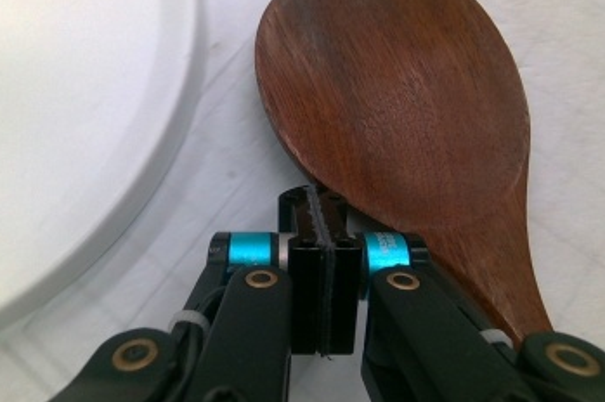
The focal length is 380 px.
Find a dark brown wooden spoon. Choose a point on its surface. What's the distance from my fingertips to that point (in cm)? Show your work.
Where the fingertips would meet: at (304, 226), depth ~ 11.4 cm
Dark brown wooden spoon: at (387, 77), depth ~ 9.8 cm
Forward = object depth - fingertip depth = 9.8 - 11.4 = -1.6 cm
Right of the fingertips ~ 2.1 cm
Down from the fingertips ~ -4.0 cm
Straight-line distance = sqrt(forward**2 + right**2 + down**2) = sqrt((-1.6)**2 + 2.1**2 + (-4.0)**2) = 4.8 cm
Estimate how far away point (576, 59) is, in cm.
12.2
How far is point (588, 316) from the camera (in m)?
0.103
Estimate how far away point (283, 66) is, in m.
0.099
